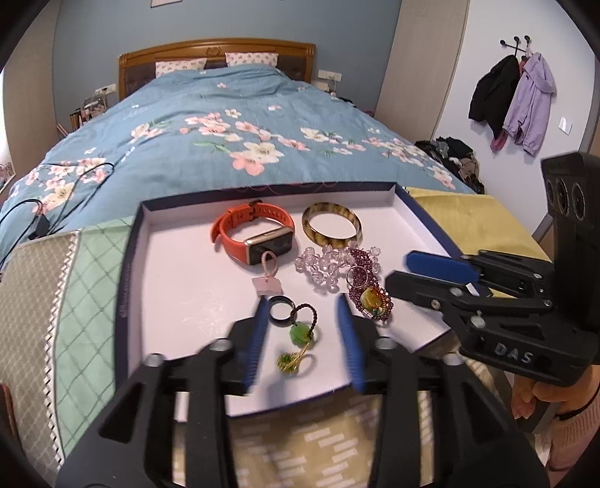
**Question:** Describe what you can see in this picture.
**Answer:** In a bedroom, a gripper is held over a shallow white tray containing an orange-strapped smartwatch, bracelets and other small accessories, with a bed under a blue floral cover behind it and jackets hanging on the wall.

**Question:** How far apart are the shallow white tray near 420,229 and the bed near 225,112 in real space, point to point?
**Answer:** About 74.2 cm.

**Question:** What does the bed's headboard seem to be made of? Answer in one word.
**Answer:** Wood

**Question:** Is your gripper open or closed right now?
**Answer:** It's open.

